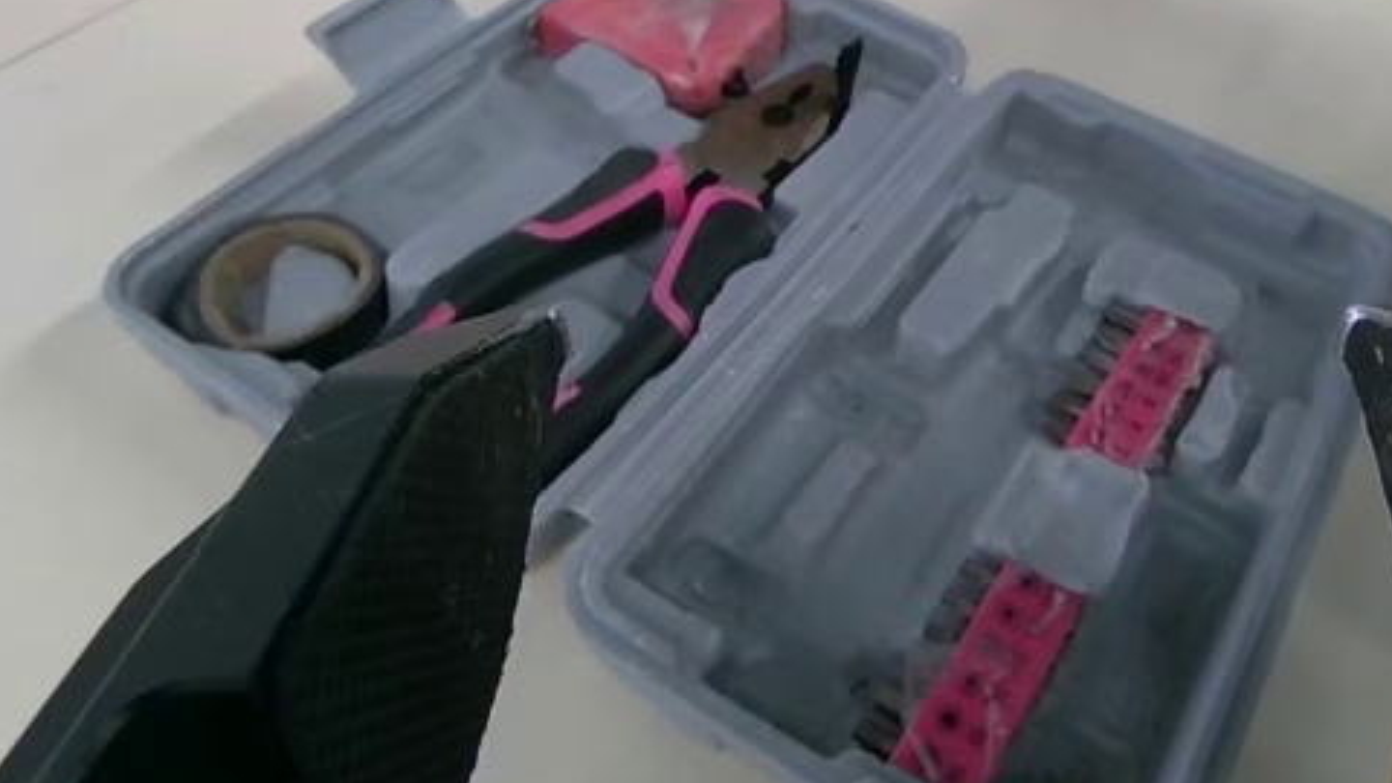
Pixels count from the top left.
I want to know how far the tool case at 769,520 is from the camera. I'd say 23.2 centimeters.
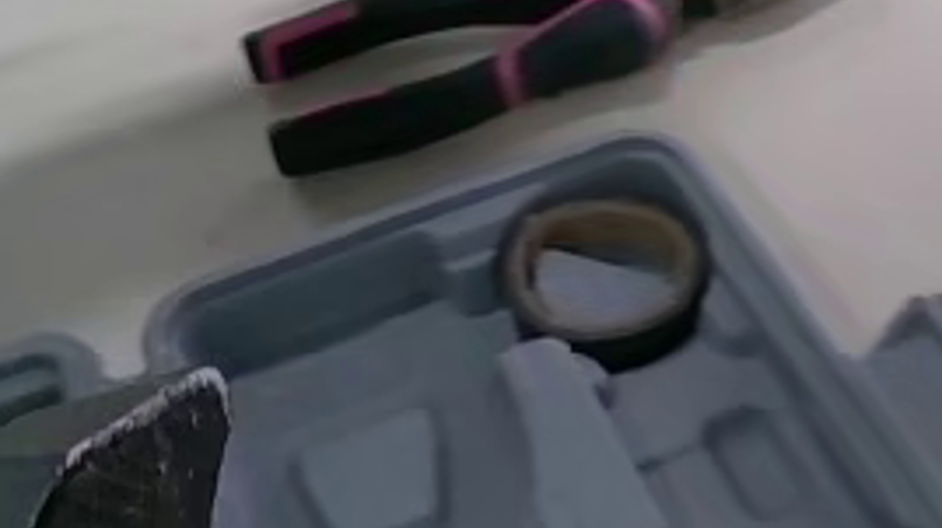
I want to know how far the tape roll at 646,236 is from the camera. I'd say 29.1 centimeters.
